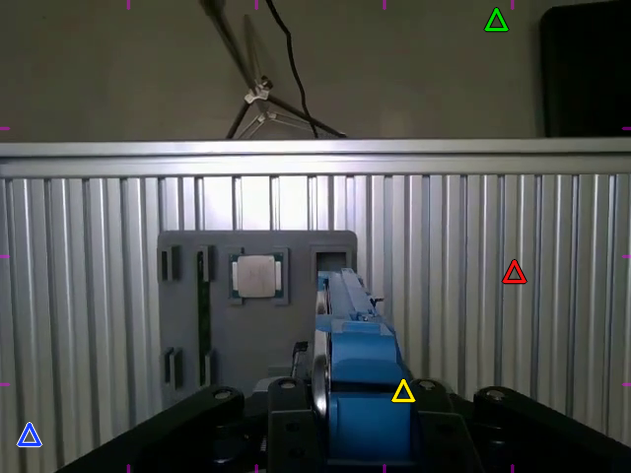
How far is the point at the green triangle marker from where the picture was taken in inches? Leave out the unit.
46.6

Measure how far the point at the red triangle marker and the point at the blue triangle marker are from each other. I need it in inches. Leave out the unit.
21.5

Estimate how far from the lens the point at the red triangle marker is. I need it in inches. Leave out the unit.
16.2

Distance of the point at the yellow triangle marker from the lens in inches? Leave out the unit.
4.2

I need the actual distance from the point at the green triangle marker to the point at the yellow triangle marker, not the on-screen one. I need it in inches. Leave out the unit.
55.3

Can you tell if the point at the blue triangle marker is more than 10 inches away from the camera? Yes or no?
Yes.

